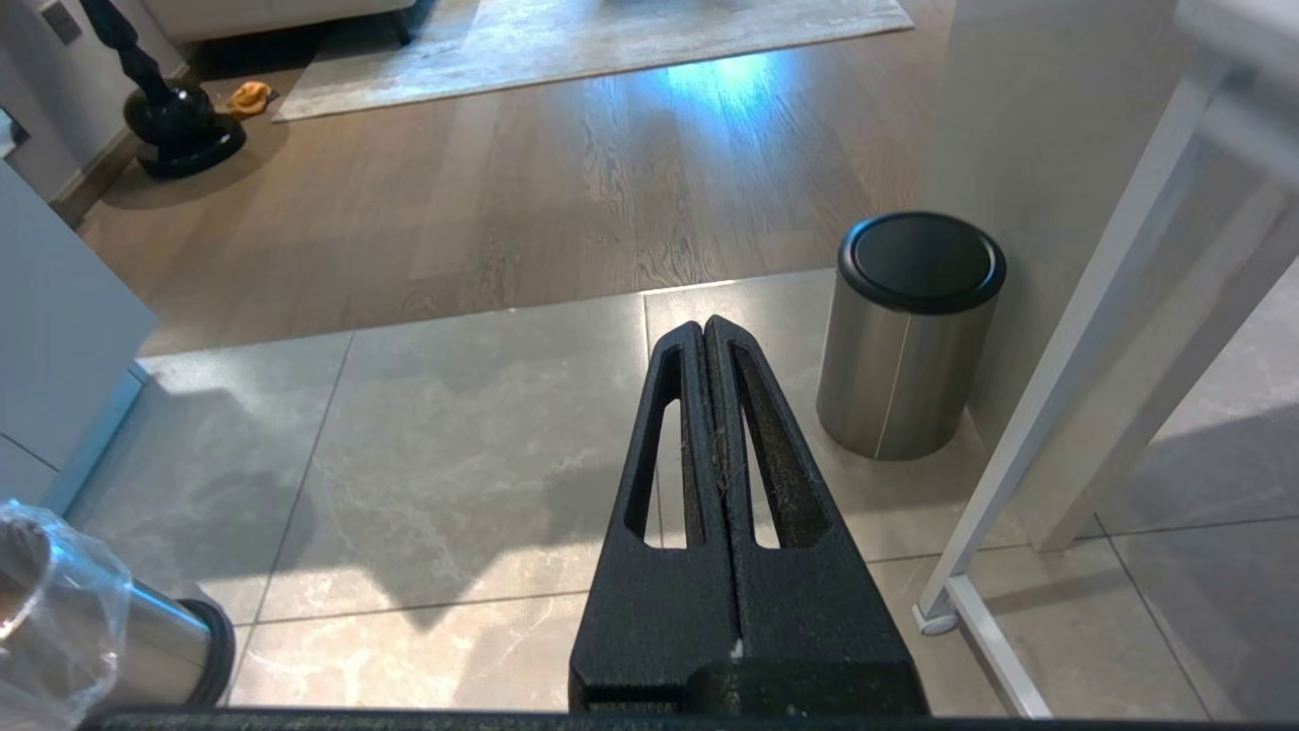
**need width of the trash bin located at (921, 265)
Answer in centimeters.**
19.8

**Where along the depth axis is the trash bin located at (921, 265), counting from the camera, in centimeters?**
82.9

